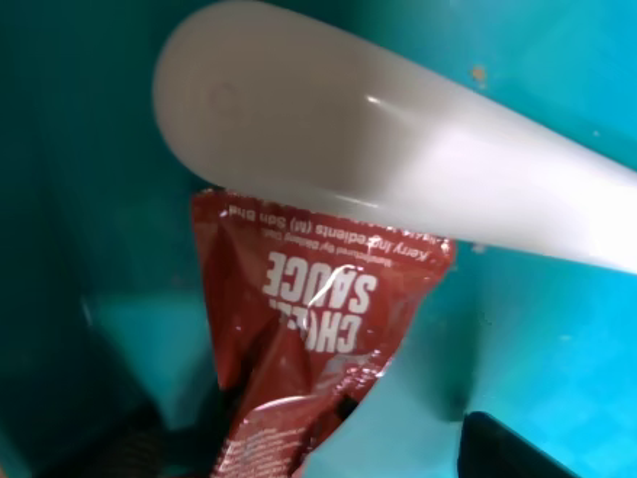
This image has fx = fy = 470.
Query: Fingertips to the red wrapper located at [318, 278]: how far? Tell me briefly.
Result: Close to 1.6in.
